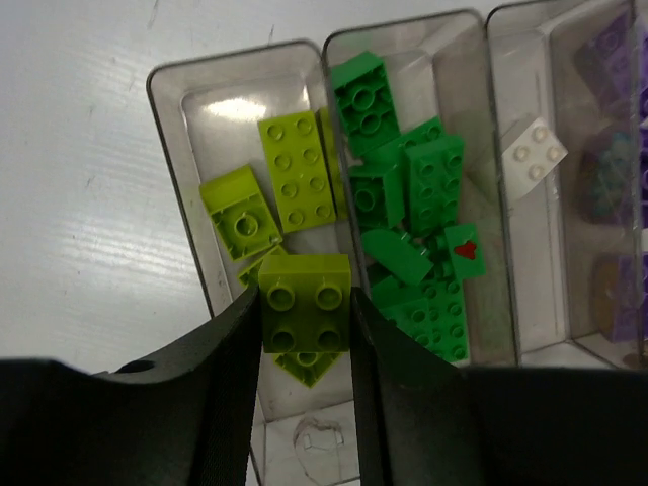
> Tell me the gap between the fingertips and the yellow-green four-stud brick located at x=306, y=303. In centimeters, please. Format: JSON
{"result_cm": 1.4}
